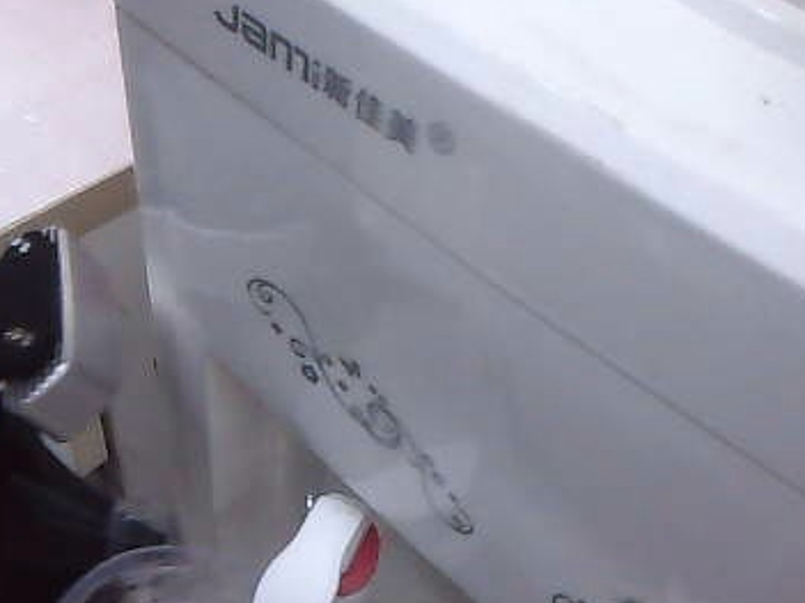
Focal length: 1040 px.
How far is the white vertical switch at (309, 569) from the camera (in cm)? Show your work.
Real size ≈ 1.8 cm
Edge pixels: (280, 555), (338, 584)
Size in pixels = √((338 − 280)² + (584 − 555)²) = 65 px
Depth = focal length × real size / size in pixels = 1040 × 1.8 / 65 = 28.8 cm
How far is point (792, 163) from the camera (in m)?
0.17
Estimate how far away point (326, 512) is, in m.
0.30
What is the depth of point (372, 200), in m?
0.22
